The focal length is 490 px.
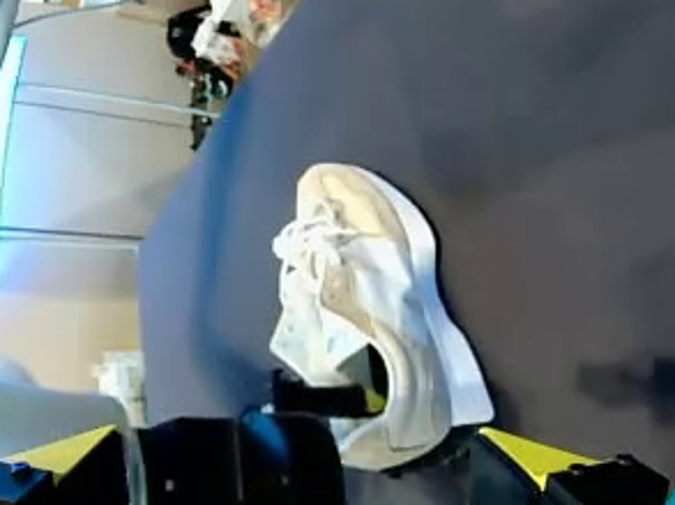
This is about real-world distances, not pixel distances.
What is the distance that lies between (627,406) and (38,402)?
13.03 inches

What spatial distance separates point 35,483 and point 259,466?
0.520 ft

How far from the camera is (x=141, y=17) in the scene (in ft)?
9.124

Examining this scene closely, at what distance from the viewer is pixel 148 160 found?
2.545 m

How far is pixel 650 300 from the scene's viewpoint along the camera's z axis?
25.4 centimetres

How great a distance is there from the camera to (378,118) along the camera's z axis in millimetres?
471

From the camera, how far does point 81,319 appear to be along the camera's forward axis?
83.45 inches

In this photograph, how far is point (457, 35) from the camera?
390 millimetres

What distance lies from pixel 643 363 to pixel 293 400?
0.738 feet

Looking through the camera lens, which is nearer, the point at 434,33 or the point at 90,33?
the point at 434,33

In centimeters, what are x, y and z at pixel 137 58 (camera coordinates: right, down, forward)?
(-122.5, -120.9, 267.2)

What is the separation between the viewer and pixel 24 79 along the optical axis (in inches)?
86.28

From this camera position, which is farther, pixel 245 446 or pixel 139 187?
pixel 139 187

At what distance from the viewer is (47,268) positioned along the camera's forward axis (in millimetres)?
2061

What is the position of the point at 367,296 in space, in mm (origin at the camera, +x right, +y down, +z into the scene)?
(21, 31, 344)

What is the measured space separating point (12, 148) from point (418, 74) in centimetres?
242.3

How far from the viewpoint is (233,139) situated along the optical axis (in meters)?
0.747

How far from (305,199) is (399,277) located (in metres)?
0.127

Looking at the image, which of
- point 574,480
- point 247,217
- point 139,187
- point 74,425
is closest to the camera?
point 574,480

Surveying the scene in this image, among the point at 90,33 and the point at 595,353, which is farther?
the point at 90,33

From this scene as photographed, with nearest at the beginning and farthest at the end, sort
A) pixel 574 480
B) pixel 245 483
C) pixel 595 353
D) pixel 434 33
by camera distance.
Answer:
pixel 574 480
pixel 245 483
pixel 595 353
pixel 434 33

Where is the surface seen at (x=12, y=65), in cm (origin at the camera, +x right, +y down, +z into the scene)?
(-129.1, -76.1, 153.7)

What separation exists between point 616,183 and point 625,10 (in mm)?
123
